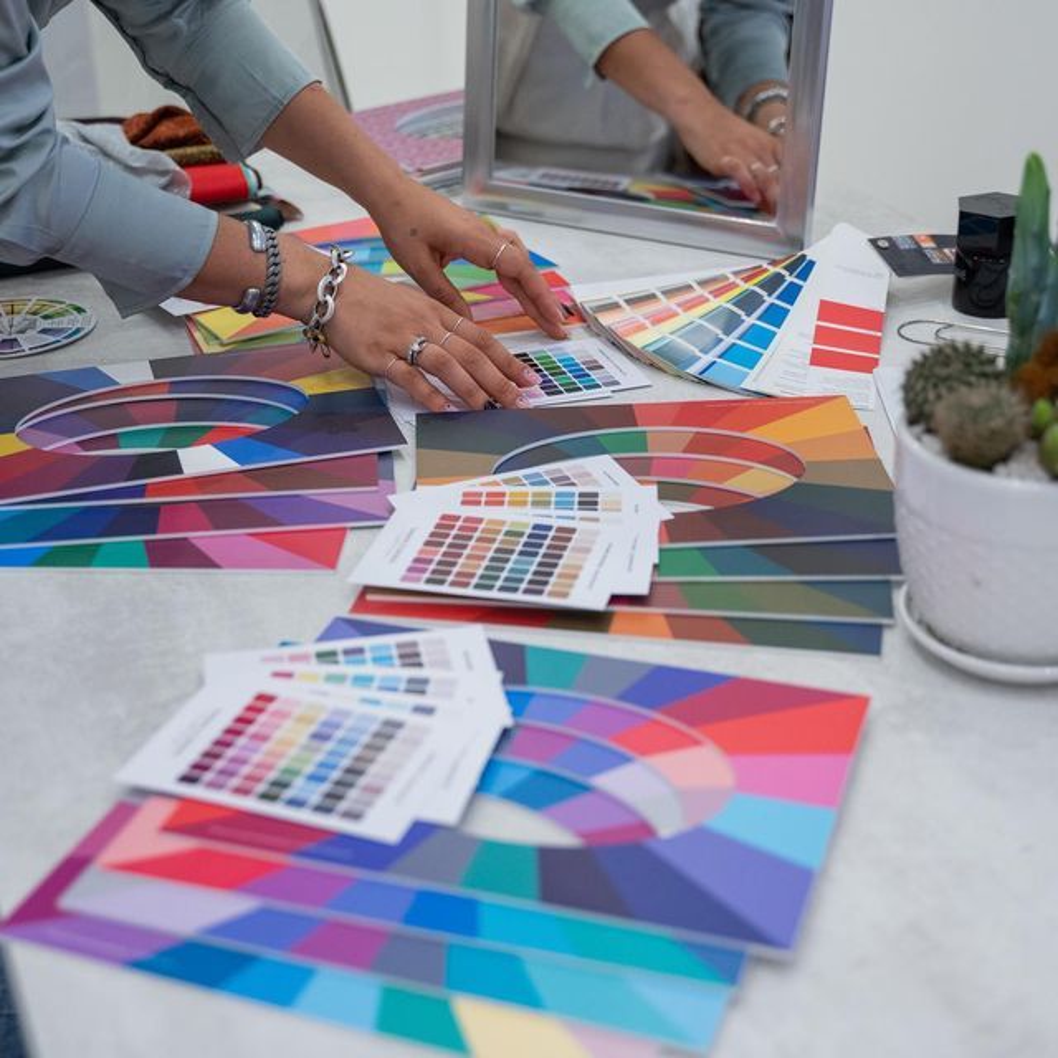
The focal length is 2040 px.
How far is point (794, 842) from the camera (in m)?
1.099
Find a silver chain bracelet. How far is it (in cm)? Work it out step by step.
Pixel: (326, 301)
Edges: (313, 351), (341, 250)
Span in pixels = sqrt((341 - 313)**2 + (351 - 250)**2) = 105 px
True span ~ 8.0 cm
Depth = focal length * true span / span in pixels = 2040 * 8.0 / 105 = 155.4 cm
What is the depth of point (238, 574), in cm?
134.5
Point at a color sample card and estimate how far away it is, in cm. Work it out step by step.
Pixel: (632, 799)
Edges: (181, 829), (845, 779)
Span in pixels = sqrt((845 - 181)**2 + (829 - 779)**2) = 666 px
True span ~ 36.9 cm
Depth = focal length * true span / span in pixels = 2040 * 36.9 / 666 = 113.0 cm
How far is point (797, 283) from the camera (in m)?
1.722
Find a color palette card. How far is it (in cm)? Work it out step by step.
Pixel: (313, 756)
Edges: (144, 746), (481, 762)
Span in pixels = sqrt((481 - 144)**2 + (762 - 746)**2) = 337 px
True span ~ 19.1 cm
Depth = focal length * true span / span in pixels = 2040 * 19.1 / 337 = 115.6 cm
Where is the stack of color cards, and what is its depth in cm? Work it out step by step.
Pixel: (721, 536)
Edges: (399, 501), (890, 531)
Span in pixels = sqrt((890 - 399)**2 + (531 - 501)**2) = 492 px
True span ~ 33.0 cm
Depth = focal length * true span / span in pixels = 2040 * 33.0 / 492 = 136.8 cm
